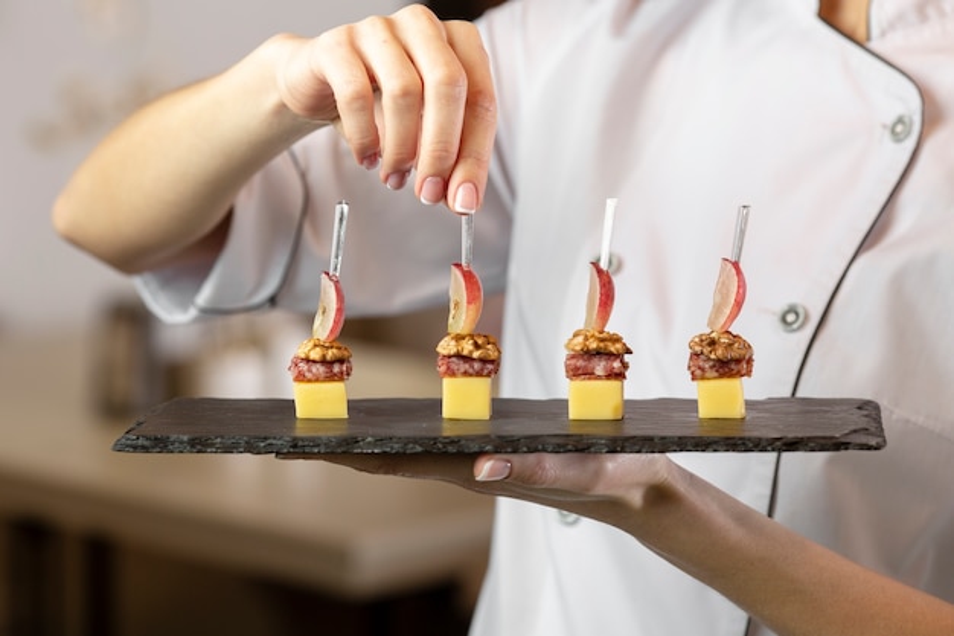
In reality, the red apple slice at (727,296) is 0.5 in wide.
The span of the canapé appetizer at (598,345) from edge to edge is 1.2 in.
The physical length of the yellow cheese cube at (596,400) comes to roughly 1.0 in.
The real width of the metal skewer at (337,238) is roughly 0.2 in.
The true length of the red apple slice at (727,296), not its pixel size, is 1.2 in.
The true length of the canapé appetizer at (598,345), not its pixel size, is 3.8 in.
